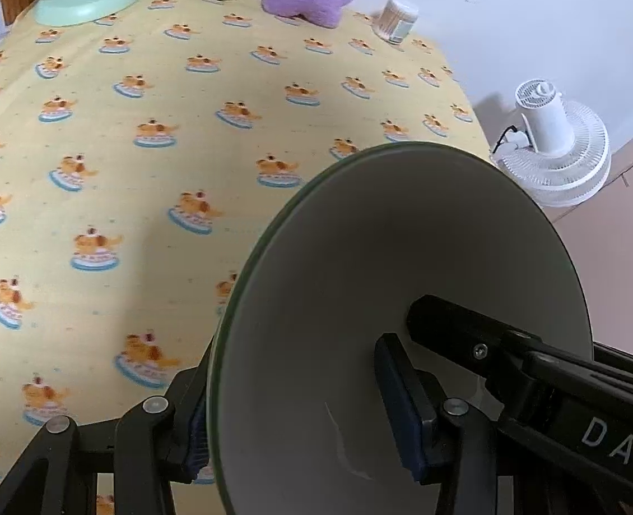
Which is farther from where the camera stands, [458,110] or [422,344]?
[458,110]

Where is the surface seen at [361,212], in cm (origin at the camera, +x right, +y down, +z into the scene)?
(1.3, -1.3, 9.7)

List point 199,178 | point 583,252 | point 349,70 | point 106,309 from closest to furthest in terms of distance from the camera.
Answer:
point 106,309 → point 199,178 → point 349,70 → point 583,252

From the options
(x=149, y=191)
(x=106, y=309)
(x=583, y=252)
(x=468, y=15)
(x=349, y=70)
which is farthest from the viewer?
(x=583, y=252)

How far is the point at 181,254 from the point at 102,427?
179 mm

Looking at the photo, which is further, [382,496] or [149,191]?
[149,191]

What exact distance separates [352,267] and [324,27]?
474 millimetres

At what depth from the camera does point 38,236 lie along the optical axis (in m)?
0.198

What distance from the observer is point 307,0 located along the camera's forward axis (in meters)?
0.384

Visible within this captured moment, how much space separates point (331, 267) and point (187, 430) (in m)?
0.063

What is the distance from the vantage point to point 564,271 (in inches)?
3.95

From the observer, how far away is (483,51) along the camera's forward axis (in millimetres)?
586

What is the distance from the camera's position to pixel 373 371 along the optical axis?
0.120 meters

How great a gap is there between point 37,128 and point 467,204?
346mm

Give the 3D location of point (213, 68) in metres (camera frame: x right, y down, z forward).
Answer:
(-0.111, -0.206, 0.323)

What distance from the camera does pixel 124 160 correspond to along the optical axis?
0.247 meters

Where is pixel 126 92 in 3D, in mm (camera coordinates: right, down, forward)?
(-187, -162, 274)

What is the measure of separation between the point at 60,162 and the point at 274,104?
0.708 feet

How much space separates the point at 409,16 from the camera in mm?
435

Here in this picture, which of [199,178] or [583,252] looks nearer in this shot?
[199,178]

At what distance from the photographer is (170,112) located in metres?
0.281

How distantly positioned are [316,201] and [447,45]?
0.712 meters

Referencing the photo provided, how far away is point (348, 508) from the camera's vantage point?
96 millimetres
